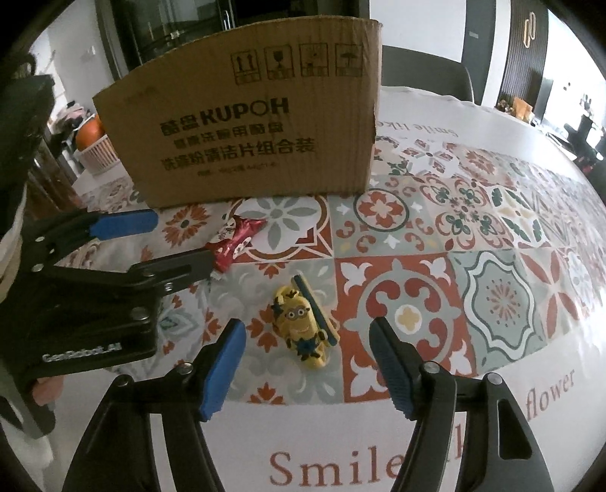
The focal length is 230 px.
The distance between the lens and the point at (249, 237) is 17.9 cm.
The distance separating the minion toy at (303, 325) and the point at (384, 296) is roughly 6.4 cm.
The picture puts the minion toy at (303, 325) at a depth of 11.9 cm.
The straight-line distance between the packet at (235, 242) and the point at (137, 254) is 12.0 cm.
